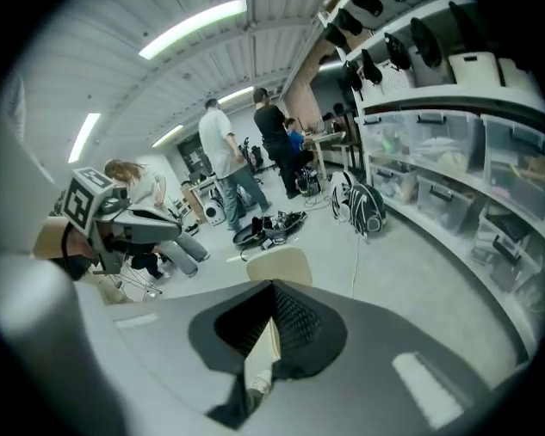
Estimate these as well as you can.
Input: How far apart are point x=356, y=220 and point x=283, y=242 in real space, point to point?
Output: Roughly 27.8 in in a straight line.
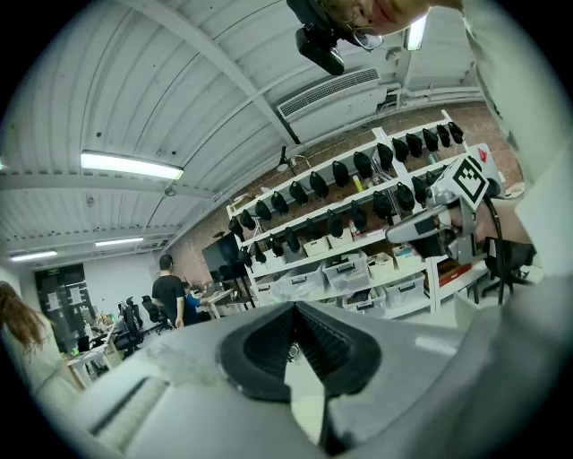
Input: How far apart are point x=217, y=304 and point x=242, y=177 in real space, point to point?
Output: Roughly 117.6 in in a straight line.
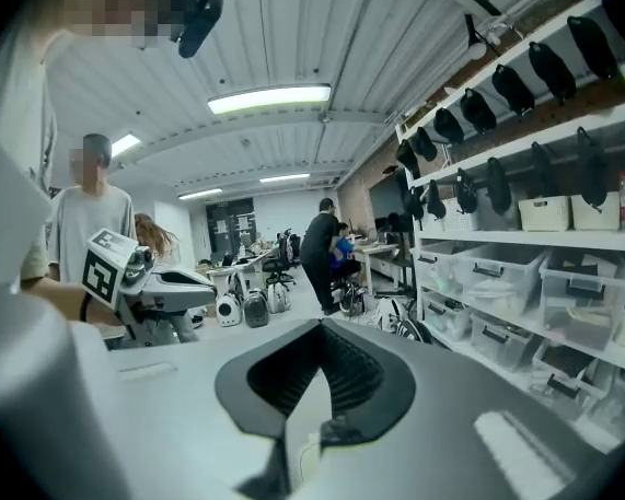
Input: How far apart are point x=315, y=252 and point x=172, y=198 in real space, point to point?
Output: Roughly 168.4 in in a straight line.
